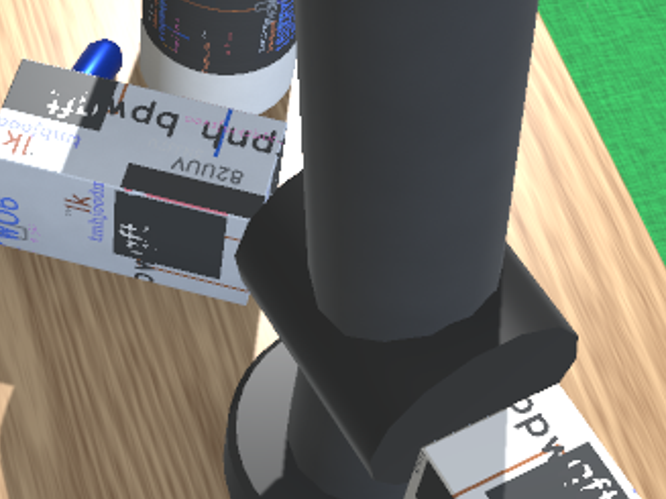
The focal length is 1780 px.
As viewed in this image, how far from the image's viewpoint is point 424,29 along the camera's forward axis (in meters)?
0.52

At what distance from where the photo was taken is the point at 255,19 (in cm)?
91.2

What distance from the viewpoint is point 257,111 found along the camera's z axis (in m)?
0.98

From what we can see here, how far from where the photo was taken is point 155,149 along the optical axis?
0.87 metres
